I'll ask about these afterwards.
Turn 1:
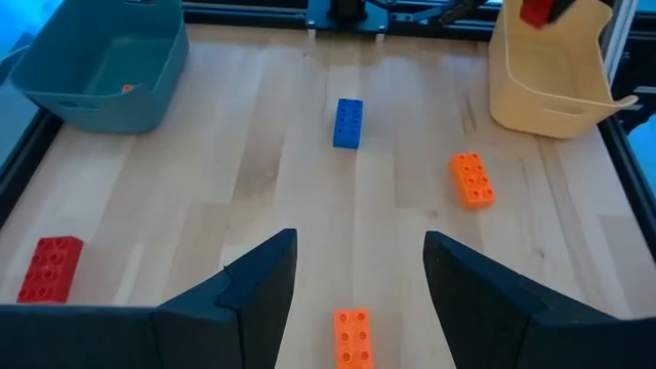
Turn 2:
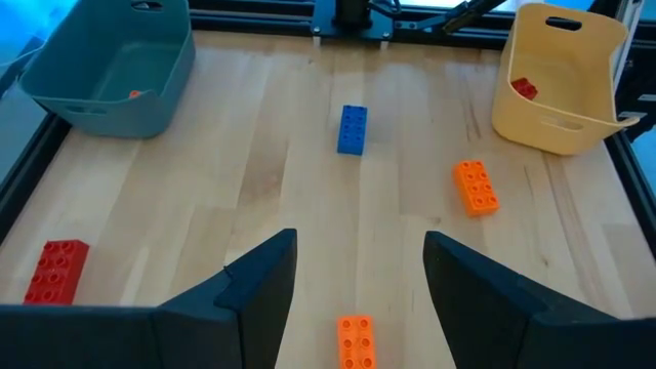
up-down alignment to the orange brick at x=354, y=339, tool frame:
Down: 0.177 m
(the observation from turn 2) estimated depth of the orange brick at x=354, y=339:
0.301 m
